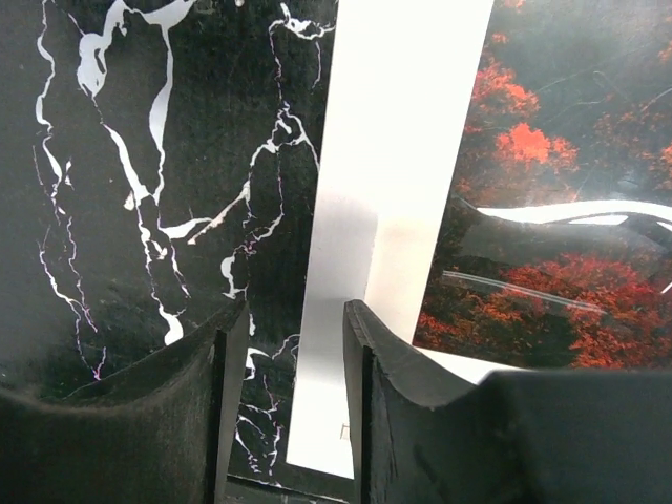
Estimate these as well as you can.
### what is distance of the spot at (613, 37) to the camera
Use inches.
~5.0 in

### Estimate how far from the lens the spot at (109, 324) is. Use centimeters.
~19.8 cm

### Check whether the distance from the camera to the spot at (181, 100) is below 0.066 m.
no

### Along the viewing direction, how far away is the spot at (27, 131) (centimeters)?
~16.7 cm

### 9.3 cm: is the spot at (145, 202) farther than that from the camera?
yes

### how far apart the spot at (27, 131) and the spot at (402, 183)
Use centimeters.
~14.2 cm

